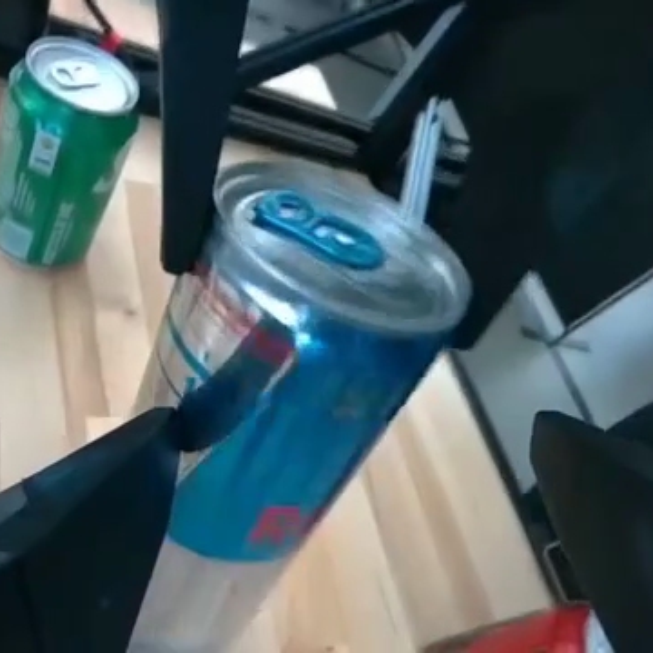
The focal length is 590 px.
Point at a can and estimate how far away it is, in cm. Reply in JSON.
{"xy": [68, 126], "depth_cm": 28.2}
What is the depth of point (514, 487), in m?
0.475
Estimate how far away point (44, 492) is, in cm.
7.1
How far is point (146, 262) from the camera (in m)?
0.409
